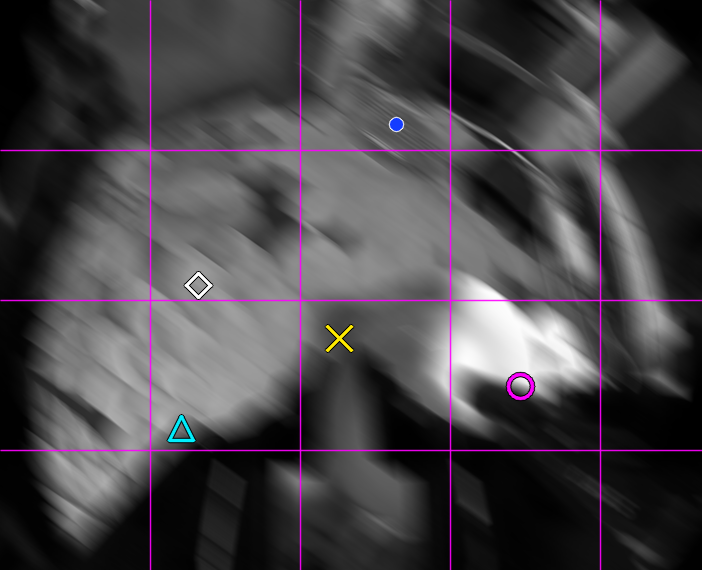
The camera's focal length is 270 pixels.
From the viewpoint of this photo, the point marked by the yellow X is 29.3 cm away.
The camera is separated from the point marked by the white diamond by 26.6 cm.
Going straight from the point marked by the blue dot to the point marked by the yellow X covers 34.4 cm.
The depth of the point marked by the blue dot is 37.5 cm.
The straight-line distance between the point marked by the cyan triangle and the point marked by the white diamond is 15.9 cm.
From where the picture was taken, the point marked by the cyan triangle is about 21.8 cm away.
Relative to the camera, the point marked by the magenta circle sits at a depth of 11.1 cm.
